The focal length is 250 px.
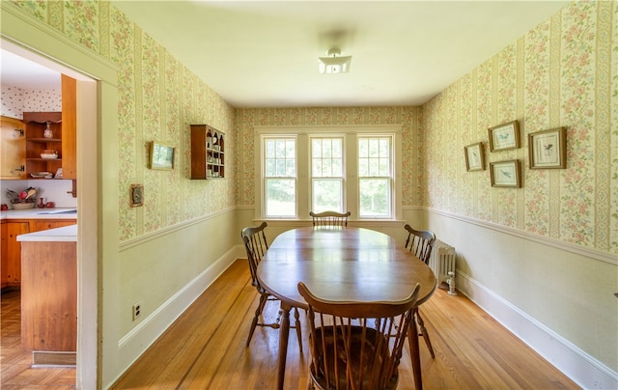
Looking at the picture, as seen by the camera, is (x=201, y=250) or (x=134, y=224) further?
(x=201, y=250)

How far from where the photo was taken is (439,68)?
2.64 m

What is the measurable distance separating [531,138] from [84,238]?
127 inches

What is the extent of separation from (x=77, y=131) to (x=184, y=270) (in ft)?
5.19

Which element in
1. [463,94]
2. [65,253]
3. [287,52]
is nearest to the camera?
[65,253]

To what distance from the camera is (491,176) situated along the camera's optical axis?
2.41 metres

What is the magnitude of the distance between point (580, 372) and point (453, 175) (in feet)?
6.81

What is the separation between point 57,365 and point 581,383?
3583 mm

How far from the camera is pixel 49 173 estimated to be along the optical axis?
3.39 metres

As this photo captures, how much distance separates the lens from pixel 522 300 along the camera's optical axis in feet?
6.85

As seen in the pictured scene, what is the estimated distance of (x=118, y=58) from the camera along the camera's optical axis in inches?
67.5

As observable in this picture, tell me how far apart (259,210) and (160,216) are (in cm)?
202

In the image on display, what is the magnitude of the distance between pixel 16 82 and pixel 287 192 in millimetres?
3681

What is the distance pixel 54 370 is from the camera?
1.78m

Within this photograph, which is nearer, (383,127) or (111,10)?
(111,10)

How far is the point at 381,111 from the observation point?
13.2 ft

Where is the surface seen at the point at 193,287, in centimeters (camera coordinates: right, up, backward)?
(-127, -101, -275)

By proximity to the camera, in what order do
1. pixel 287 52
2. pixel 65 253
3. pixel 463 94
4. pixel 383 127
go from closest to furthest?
pixel 65 253 < pixel 287 52 < pixel 463 94 < pixel 383 127

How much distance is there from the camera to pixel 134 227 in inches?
73.6

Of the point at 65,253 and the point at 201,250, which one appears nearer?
the point at 65,253

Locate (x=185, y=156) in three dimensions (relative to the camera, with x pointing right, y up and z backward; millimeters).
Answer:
(-1304, 404, -2643)

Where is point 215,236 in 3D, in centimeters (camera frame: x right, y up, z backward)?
(-128, -56, -342)

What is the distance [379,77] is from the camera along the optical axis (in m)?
2.85
